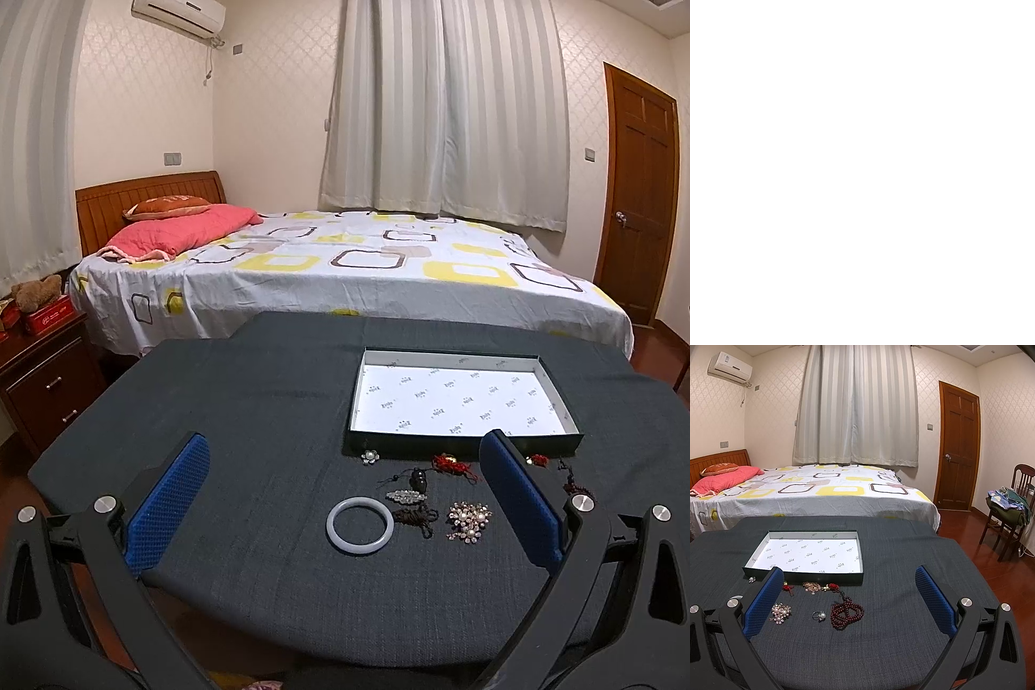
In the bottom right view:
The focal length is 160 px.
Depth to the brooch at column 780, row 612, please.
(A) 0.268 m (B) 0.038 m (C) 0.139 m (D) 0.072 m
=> A
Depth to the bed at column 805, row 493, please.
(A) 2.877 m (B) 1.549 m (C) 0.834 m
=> C
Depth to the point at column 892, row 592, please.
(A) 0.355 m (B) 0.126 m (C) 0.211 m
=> A
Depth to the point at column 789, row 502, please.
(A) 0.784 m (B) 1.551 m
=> A
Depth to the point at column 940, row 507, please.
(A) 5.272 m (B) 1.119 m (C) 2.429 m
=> C
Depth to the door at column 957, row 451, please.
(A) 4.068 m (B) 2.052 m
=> B
